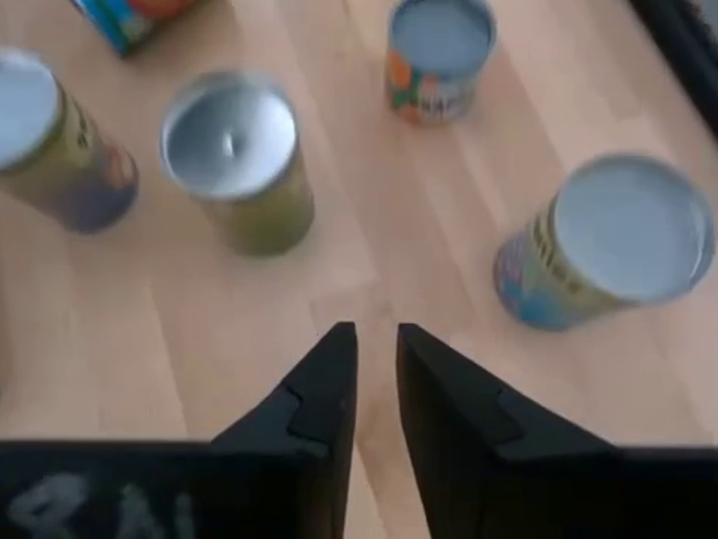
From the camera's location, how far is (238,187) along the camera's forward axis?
8.63 inches

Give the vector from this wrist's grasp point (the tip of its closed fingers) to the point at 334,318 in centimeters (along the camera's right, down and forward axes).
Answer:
(-2.0, 1.2, 19.1)

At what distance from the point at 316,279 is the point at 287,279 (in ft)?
0.059

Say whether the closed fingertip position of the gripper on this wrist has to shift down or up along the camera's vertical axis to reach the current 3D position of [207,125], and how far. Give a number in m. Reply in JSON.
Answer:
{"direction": "up", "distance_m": 0.086}

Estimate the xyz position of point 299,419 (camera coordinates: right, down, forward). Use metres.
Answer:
(-0.008, 0.020, 0.063)

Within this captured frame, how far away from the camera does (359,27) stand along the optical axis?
35.8 centimetres

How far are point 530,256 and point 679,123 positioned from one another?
18.3 cm

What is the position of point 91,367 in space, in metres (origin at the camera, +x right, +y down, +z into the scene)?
(-0.165, 0.061, 0.290)

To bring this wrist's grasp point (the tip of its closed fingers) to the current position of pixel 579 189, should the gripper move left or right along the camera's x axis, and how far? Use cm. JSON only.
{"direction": "right", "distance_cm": 9.5}

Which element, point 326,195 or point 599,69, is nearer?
point 326,195

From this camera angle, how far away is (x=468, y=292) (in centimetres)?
30.7

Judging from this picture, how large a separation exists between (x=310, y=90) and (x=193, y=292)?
0.164 meters

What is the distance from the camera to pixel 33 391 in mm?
285

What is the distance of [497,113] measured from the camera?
0.340 meters

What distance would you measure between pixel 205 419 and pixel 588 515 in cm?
27.5

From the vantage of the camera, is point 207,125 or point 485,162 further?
point 485,162

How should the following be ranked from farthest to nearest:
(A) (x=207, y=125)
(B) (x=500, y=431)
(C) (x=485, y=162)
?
(C) (x=485, y=162)
(A) (x=207, y=125)
(B) (x=500, y=431)

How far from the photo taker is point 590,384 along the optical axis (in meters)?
0.293

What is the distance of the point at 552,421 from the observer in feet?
0.217

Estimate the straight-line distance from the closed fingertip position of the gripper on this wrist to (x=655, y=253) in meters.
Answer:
0.163

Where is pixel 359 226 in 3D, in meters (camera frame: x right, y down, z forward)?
(0.000, -0.028, 0.317)

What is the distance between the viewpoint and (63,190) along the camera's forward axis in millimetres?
261

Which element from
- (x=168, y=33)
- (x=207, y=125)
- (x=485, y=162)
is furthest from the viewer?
(x=168, y=33)

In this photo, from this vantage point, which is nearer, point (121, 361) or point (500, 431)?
point (500, 431)

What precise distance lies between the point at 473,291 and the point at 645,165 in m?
0.117

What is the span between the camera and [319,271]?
30.8cm

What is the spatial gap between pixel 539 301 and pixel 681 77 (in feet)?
0.694
